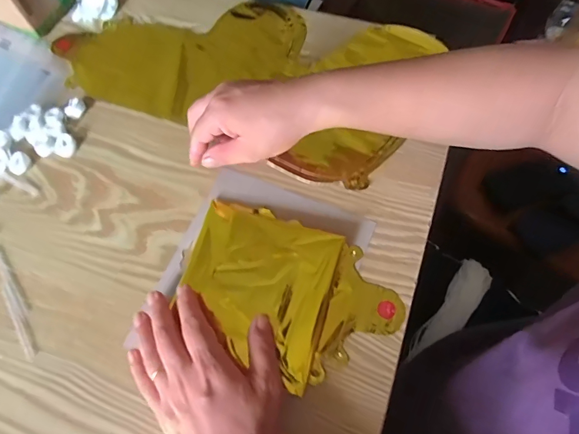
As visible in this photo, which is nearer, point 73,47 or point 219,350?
point 219,350

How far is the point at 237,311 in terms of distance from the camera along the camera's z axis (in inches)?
13.93

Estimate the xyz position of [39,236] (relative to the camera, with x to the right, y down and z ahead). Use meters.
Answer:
(-0.247, 0.019, 0.402)

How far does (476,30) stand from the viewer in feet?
2.99

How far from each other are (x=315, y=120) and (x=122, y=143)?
0.753 ft

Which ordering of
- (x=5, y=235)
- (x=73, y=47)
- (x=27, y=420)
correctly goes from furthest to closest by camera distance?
(x=73, y=47) > (x=5, y=235) > (x=27, y=420)

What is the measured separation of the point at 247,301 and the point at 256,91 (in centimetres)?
17.8

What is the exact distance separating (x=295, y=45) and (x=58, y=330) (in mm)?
392

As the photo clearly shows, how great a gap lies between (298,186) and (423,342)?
10.68 inches

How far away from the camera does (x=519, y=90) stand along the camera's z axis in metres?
0.30

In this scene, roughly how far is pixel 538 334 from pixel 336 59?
0.34 m

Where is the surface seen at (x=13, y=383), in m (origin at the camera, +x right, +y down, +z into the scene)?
(-0.238, 0.143, 0.351)

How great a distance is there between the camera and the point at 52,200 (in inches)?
16.48

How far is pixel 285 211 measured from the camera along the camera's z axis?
396 mm

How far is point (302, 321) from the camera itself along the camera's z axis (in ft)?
1.14

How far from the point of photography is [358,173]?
1.333 ft

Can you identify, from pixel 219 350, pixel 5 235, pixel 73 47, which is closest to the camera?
pixel 219 350

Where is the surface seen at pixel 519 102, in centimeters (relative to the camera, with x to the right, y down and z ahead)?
(17.0, -8.4, 30.1)

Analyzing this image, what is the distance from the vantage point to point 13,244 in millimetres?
401

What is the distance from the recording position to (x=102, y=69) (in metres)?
0.47

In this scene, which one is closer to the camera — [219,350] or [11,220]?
[219,350]

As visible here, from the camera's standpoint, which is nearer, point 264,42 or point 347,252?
point 347,252

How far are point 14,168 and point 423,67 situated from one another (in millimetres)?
414
